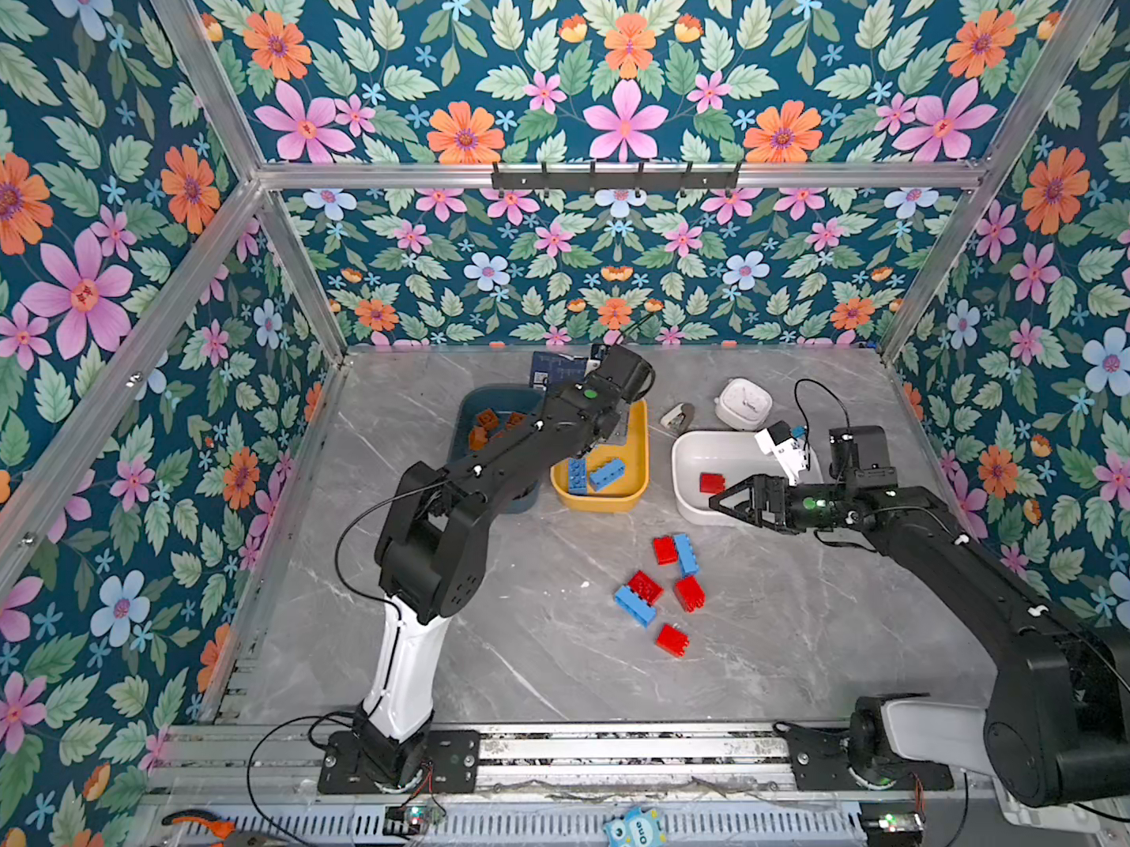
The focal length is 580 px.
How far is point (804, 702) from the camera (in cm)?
80.1
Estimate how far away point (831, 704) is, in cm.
79.8
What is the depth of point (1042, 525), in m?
0.869
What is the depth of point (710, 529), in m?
0.964
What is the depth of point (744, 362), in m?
1.209
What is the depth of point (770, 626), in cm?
86.8
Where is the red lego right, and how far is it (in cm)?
(686, 589), 88.1 cm
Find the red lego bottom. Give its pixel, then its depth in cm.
(669, 638), 85.3 cm
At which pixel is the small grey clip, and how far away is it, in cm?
(678, 418), 108.7 cm
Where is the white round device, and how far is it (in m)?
(743, 404), 1.088 m
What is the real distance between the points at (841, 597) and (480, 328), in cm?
83.7
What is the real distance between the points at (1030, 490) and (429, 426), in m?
1.011
